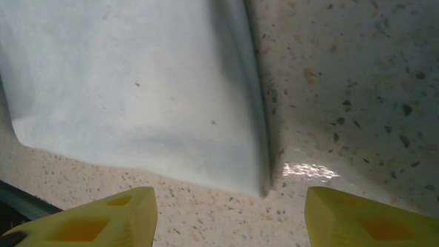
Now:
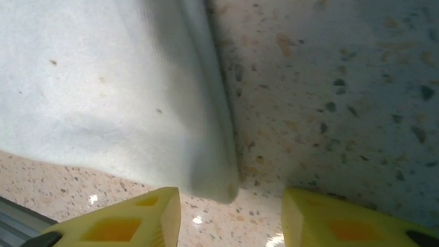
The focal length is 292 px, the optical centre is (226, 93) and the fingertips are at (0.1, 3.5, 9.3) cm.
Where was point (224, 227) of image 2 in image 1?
[255, 227]
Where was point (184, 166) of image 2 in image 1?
[228, 168]
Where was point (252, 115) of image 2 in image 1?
[282, 128]
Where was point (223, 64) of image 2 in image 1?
[264, 89]
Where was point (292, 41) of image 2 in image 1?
[313, 73]
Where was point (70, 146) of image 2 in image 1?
[137, 151]
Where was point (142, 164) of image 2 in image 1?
[194, 166]
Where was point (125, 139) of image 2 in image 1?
[182, 145]
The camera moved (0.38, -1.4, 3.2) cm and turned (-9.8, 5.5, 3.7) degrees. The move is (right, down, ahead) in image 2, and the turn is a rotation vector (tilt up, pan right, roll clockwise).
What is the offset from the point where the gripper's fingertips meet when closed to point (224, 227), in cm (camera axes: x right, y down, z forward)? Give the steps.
Same point in image 1: (255, 227)
Lens distortion: small
Without the rotation = (255, 227) rotated by (9.8, -5.5, -3.7) degrees = (232, 169)
Disparity in y = 169 - 227 = -58 px
Pixels from centre = 169 - 93 = 76 px
Depth = (focal length × move down - pixels from centre × move ahead) / disparity = (292 × (-1.4) - 76 × 3.2) / (-58) = (-408.8 - 243.2) / (-58) = -652 / (-58) = 11.2 cm
Right of the camera = (x - centre x) × depth / focal length = (224 - 226) × 11.2 / 292 = -0.1 cm
Down from the camera = (y - centre y) × depth / focal length = (227 - 93) × 11.2 / 292 = 5.1 cm
From the fingertips = (right, down, depth) - fingertips = (-0.1, 5.1, 11.2) - (0.1, 3.5, 9.3) = (-0.2, 1.6, 1.9) cm
Is that point where the fingertips would close? no
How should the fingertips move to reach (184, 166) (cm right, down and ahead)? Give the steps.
Same point in image 1: (228, 168)
Lens distortion: small
Without the rotation = (228, 168) rotated by (9.8, -5.5, -3.7) degrees = (203, 117)
Disparity in y = 117 - 166 = -49 px
Pixels from centre = 117 - 93 = 24 px
Depth = (focal length × move down - pixels from centre × move ahead) / disparity = (292 × (-1.4) - 24 × 3.2) / (-49) = (-408.8 - 76.8) / (-49) = -485.6 / (-49) = 9.9 cm
Right of the camera = (x - centre x) × depth / focal length = (184 - 226) × 9.9 / 292 = -1.4 cm
Down from the camera = (y - centre y) × depth / focal length = (166 - 93) × 9.9 / 292 = 2.5 cm
From the fingertips = (right, down, depth) - fingertips = (-1.4, 2.5, 9.9) - (0.1, 3.5, 9.3) = (-1.5, -1.0, 0.6) cm
Is that point where the fingertips would close? maybe
